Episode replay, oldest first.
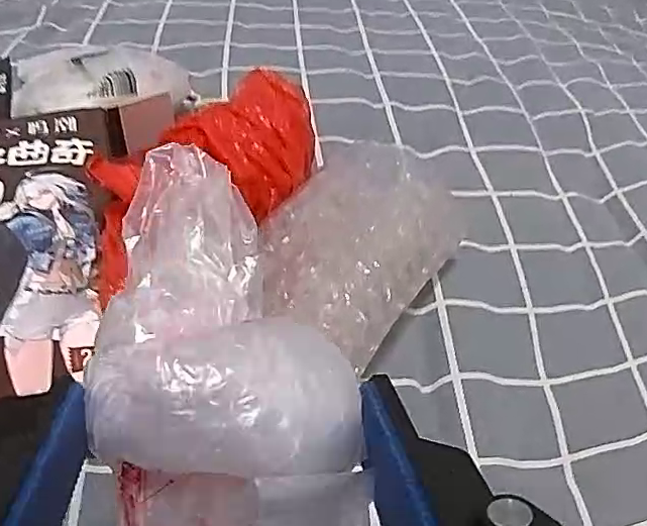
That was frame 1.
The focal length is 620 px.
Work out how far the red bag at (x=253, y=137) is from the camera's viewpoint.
25 centimeters.

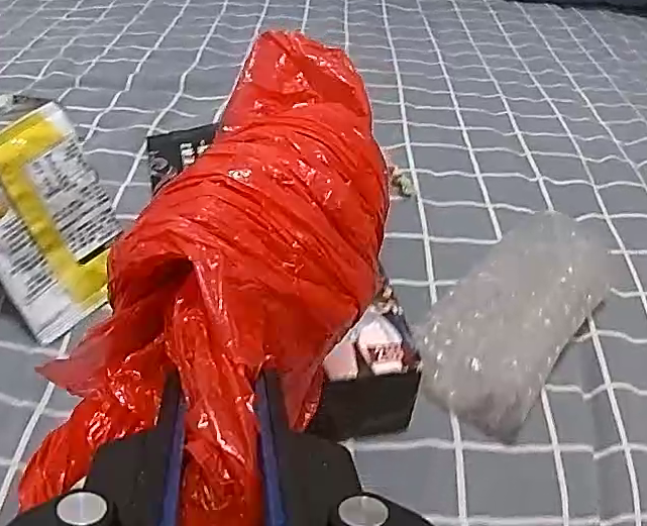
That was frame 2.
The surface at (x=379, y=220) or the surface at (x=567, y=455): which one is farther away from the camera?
The surface at (x=567, y=455).

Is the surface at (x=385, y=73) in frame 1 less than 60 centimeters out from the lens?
Yes.

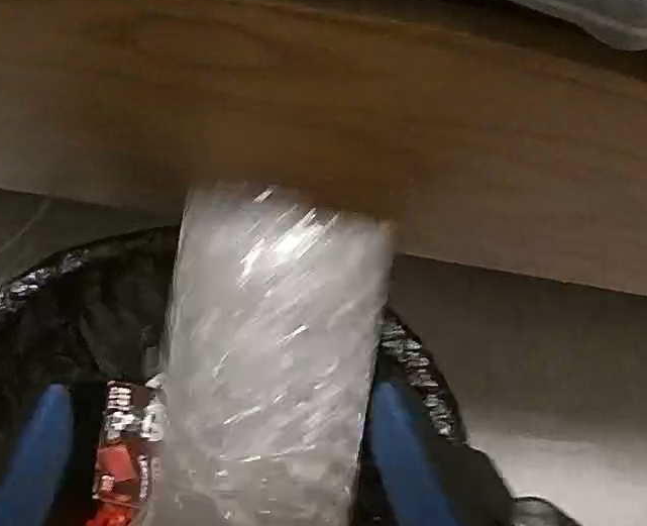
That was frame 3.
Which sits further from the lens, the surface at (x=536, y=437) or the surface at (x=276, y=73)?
The surface at (x=536, y=437).

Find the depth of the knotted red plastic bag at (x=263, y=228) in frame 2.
13 centimeters.

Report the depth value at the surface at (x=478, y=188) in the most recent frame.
24 centimeters.

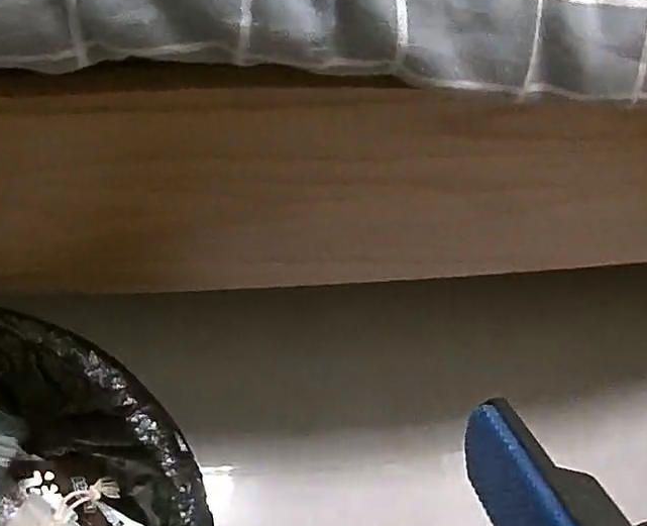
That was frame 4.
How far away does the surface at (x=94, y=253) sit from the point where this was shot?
29 centimeters.

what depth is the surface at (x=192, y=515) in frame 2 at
9 centimeters.

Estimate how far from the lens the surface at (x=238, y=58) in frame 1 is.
39 centimeters.

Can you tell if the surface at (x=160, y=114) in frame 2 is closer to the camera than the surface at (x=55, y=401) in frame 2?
No.

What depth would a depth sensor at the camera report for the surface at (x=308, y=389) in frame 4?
58 centimeters.

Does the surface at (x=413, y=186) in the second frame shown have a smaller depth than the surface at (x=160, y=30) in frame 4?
No.

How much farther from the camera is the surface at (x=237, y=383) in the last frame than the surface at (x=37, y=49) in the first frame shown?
19 centimeters.

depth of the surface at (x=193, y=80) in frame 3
20 centimeters.

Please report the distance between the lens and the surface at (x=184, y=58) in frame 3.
18 centimeters.

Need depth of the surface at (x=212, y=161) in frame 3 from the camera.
25 centimeters.

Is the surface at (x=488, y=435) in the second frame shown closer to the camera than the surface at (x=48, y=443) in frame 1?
No.

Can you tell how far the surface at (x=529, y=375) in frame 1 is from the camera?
26 centimeters.

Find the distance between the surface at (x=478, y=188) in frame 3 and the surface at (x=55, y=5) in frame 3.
17 centimeters.

